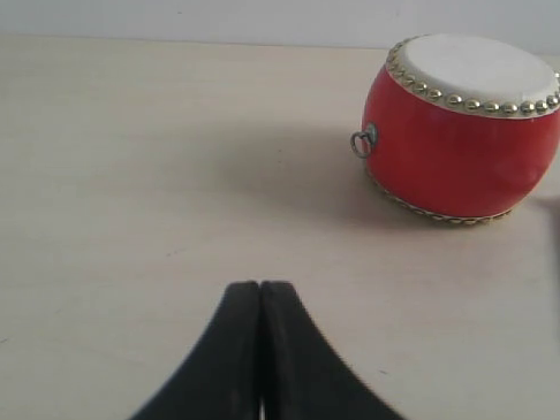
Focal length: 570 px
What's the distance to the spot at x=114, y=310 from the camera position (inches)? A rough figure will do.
It's 13 in away.
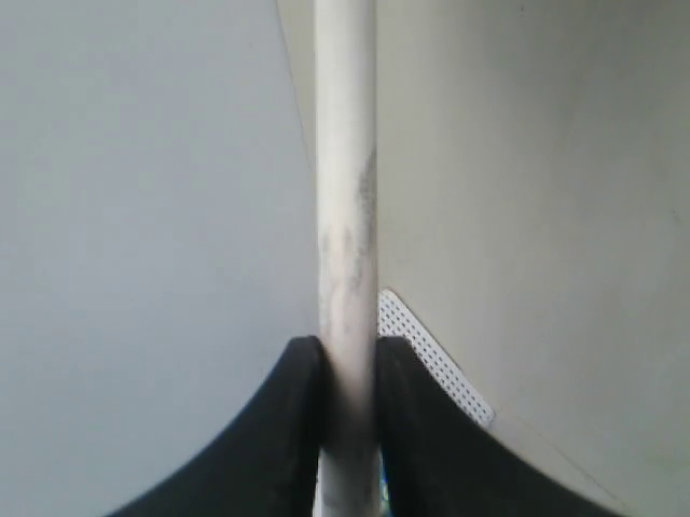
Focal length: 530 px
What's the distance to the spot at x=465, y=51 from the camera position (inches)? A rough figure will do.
It's 13 in away.
